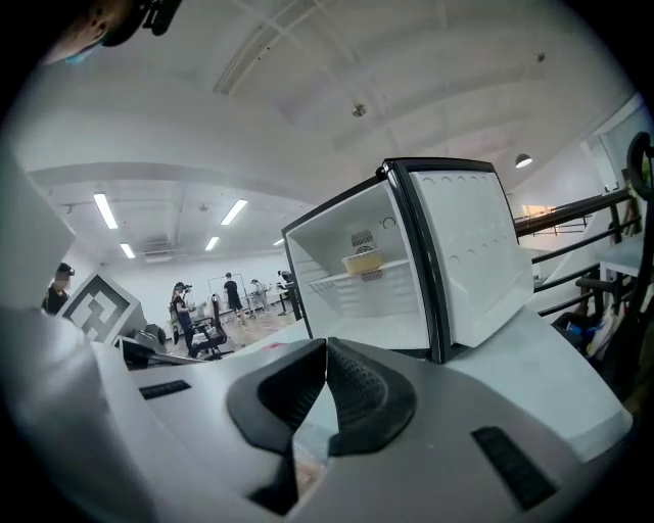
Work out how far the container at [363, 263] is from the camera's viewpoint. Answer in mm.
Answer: 394
